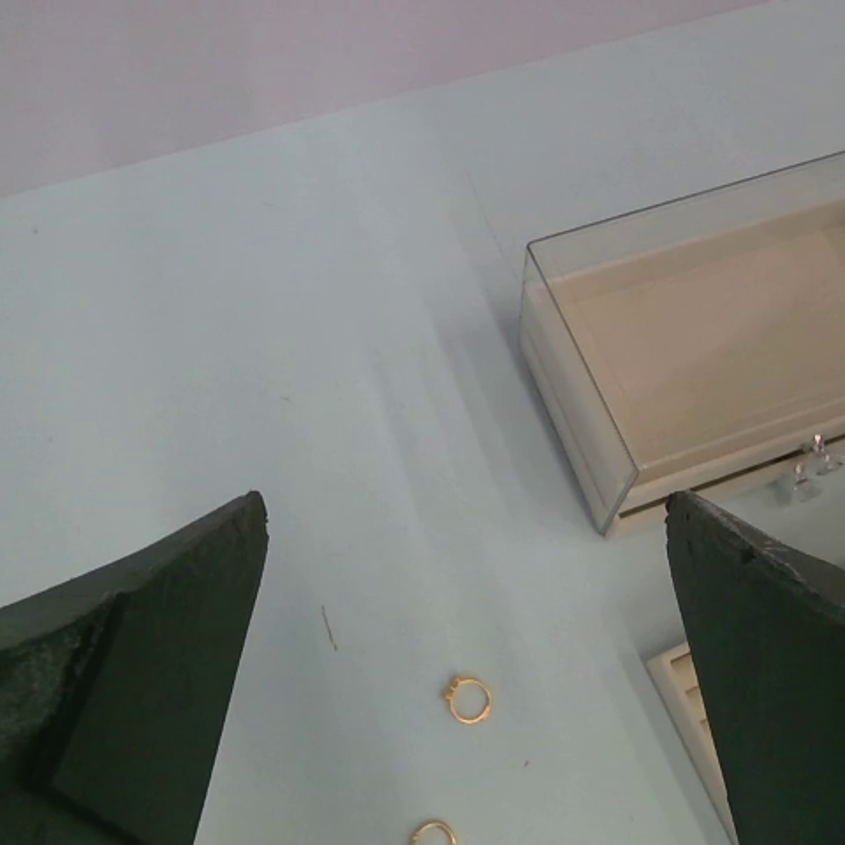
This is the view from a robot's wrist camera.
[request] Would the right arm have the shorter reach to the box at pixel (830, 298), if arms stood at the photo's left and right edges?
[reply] yes
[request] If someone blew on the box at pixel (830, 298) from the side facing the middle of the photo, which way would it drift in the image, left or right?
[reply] right
